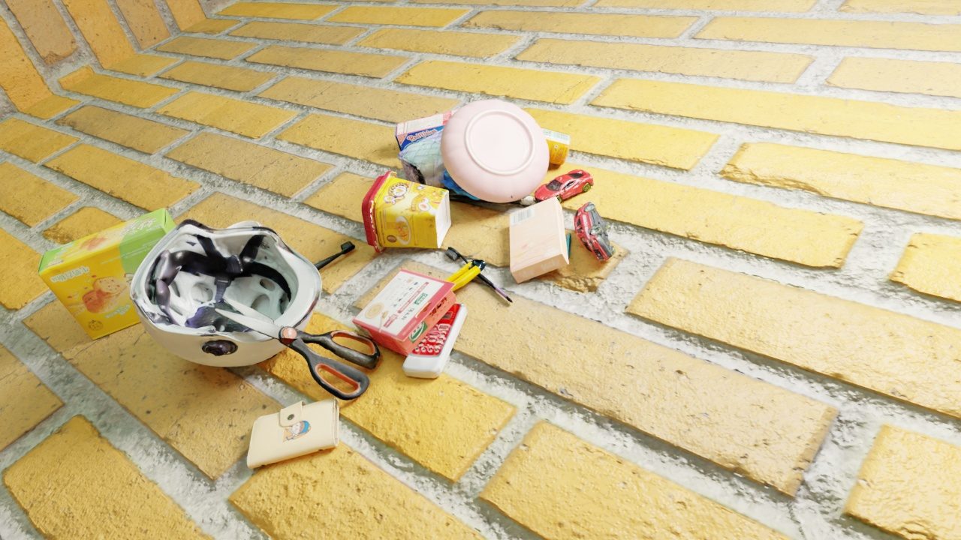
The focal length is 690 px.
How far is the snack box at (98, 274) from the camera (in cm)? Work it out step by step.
Edge pixels: (40, 276), (174, 224)
Actual span ≈ 24.3 cm
Span in pixels = √((174 - 40)² + (276 - 224)²) = 144 px
Distance = focal length · actual span / span in pixels = 690 · 24.3 / 144 = 116.4 cm
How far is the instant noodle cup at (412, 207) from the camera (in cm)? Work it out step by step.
Edge pixels: (361, 212), (450, 212)
Actual span ≈ 15.0 cm
Span in pixels = 450 - 361 = 89 px
Distance = focal length · actual span / span in pixels = 690 · 15.0 / 89 = 116.3 cm
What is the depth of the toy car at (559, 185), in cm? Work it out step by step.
Edge pixels: (535, 199), (591, 176)
Actual span ≈ 10.3 cm
Span in pixels = √((591 - 535)² + (199 - 176)²) = 61 px
Distance = focal length · actual span / span in pixels = 690 · 10.3 / 61 = 116.5 cm
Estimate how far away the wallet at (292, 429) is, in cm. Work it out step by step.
Edge pixels: (249, 442), (339, 418)
Actual span ≈ 11.9 cm
Span in pixels = √((339 - 249)² + (442 - 418)²) = 93 px
Distance = focal length · actual span / span in pixels = 690 · 11.9 / 93 = 88.3 cm
